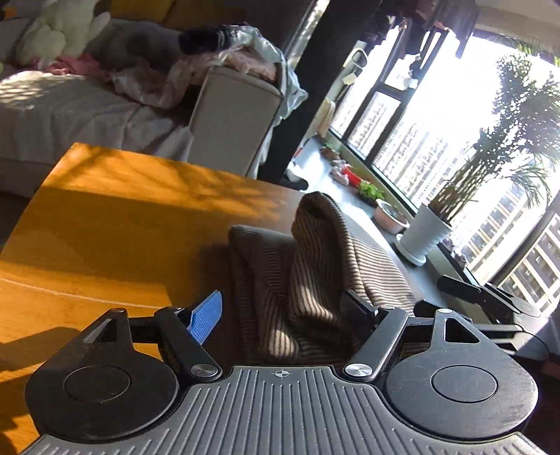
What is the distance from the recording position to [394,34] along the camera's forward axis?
8.149 feet

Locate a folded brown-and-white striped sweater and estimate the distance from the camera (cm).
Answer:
(315, 273), 22.7 cm

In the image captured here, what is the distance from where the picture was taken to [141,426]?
3.6cm

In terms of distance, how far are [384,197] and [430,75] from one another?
1.581 metres

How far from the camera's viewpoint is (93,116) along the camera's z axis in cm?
57.9

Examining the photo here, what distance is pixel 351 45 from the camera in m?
1.089

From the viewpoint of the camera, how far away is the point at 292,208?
445 mm

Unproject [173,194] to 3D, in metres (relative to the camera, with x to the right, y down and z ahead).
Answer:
(-0.142, -0.049, 0.327)

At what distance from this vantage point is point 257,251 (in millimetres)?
259

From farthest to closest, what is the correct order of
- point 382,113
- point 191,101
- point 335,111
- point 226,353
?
point 335,111 > point 382,113 > point 191,101 > point 226,353

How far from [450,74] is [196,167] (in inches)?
115.71

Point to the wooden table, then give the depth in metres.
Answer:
(105, 224), 0.234 metres

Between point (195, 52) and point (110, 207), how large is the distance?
0.657 metres

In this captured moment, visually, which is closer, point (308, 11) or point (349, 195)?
point (308, 11)

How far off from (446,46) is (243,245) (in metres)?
3.292

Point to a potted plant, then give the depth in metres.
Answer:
[430, 231], 1.697 metres

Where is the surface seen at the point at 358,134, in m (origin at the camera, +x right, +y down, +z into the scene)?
(1.066, -1.312, 3.309)

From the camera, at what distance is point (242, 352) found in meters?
0.203

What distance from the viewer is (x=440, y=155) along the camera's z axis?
2164 mm

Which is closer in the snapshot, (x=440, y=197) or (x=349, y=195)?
(x=440, y=197)
